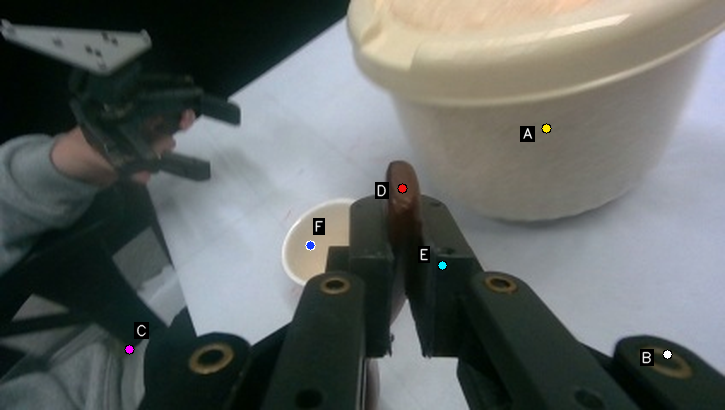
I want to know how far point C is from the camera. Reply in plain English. Looks like 16.5 inches.
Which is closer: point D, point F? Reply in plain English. Point D is in front.
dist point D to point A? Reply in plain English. 4.6 inches or so.
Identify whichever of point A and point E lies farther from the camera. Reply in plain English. The farther one is point A.
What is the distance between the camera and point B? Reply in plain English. Somewhere near 2.2 inches.
